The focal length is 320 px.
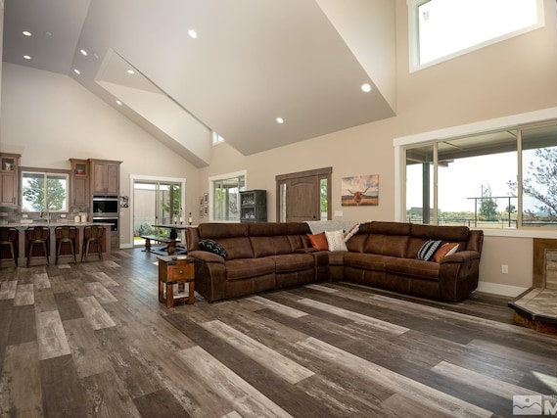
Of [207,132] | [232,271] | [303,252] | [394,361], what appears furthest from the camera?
[207,132]

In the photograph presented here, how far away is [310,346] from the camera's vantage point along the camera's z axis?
2.69 meters

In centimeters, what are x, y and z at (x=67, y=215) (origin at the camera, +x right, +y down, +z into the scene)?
(-602, 19, 913)

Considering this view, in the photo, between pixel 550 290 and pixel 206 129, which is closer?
pixel 550 290

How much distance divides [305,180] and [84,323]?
527 centimetres

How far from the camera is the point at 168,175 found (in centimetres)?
1111

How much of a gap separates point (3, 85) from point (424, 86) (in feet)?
33.8

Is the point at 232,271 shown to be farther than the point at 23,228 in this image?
No

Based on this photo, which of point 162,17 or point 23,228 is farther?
point 23,228

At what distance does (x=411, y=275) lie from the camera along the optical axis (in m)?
4.25

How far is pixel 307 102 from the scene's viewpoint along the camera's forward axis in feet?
20.5

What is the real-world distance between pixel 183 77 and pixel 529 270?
6989 millimetres

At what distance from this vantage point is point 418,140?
5.29m

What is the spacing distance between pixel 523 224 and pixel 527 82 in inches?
74.3

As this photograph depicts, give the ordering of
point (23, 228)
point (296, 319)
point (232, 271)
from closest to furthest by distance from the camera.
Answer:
point (296, 319) → point (232, 271) → point (23, 228)

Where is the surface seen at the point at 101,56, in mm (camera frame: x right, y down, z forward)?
(-4196, -3617, 7591)

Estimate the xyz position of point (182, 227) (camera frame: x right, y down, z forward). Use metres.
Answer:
(-2.37, 0.46, 7.91)

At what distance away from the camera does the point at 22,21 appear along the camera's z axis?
665 centimetres

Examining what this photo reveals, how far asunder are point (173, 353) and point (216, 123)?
6.59 metres

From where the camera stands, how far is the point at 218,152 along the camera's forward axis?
34.9ft

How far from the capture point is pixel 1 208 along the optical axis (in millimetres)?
8235

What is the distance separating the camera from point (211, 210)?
11.2 meters

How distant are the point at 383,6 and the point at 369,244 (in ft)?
13.0
